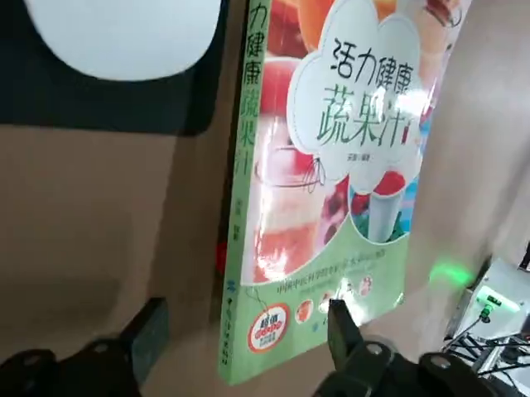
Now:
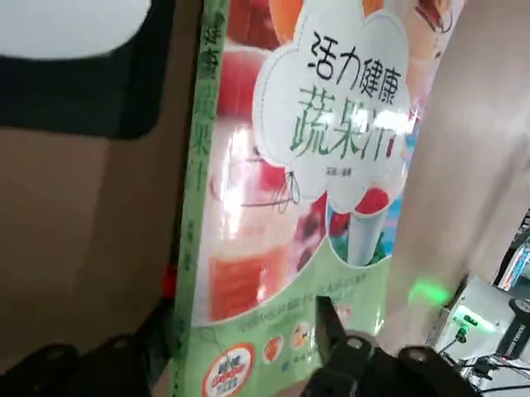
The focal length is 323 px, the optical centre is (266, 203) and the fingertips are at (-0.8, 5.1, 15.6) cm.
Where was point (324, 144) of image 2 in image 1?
[345, 133]
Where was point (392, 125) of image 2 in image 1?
[406, 114]
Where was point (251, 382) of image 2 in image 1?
[286, 338]
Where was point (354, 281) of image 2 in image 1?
[374, 256]
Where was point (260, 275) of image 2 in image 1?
[293, 247]
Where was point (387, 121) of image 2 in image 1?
[401, 110]
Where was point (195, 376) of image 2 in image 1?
[242, 327]
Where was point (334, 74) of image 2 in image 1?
[353, 73]
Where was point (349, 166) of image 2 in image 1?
[367, 152]
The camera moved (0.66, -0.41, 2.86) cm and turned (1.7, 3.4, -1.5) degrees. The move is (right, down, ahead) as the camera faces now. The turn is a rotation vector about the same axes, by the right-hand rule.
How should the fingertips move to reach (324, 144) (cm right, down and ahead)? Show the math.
In image 1: (345, 133)
Lens distortion: small
Without the rotation = (345, 133) rotated by (-1.7, -3.4, 1.5) degrees = (326, 146)
Disparity in x = 326 - 324 = 2 px, too small to triangulate
Depth by eye ≈ 15.4 cm
Right of the camera = (x - centre x) × depth / focal length = (324 - 266) × 15.4 / 323 = 2.8 cm
Down from the camera = (y - centre y) × depth / focal length = (144 - 203) × 15.4 / 323 = -2.8 cm
Offset = (right, down, depth) - fingertips = (2.8, -2.8, 15.4) - (-0.8, 5.1, 15.6) = (3.6, -7.9, -0.2) cm
Between the fingers? no
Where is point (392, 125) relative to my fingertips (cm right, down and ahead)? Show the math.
In image 1: (406, 114)
Lens distortion: small
Without the rotation = (406, 114) rotated by (-1.7, -3.4, 1.5) degrees = (385, 130)
Disparity in x = 385 - 392 = -7 px, too small to triangulate
Depth by eye ≈ 19.5 cm
Right of the camera = (x - centre x) × depth / focal length = (392 - 266) × 19.5 / 323 = 7.6 cm
Down from the camera = (y - centre y) × depth / focal length = (125 - 203) × 19.5 / 323 = -4.7 cm
Offset = (right, down, depth) - fingertips = (7.6, -4.7, 19.5) - (-0.8, 5.1, 15.6) = (8.4, -9.8, 3.9) cm
Between the fingers? no
